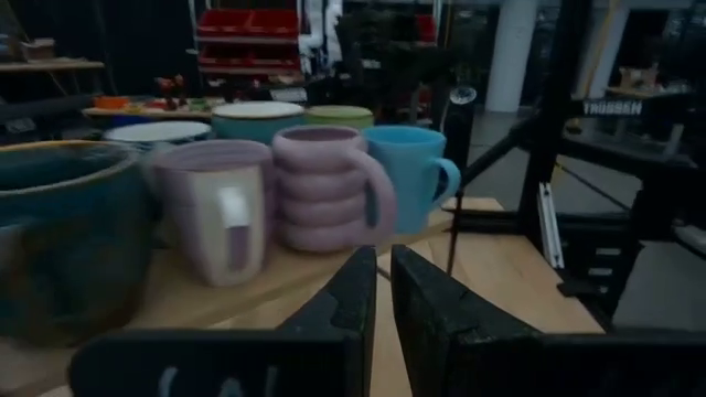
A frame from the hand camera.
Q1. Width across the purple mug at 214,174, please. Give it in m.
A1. 0.071

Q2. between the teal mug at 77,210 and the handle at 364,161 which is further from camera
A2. handle

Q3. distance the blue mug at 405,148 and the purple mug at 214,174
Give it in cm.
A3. 16.9

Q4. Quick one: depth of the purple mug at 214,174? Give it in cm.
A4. 23.3

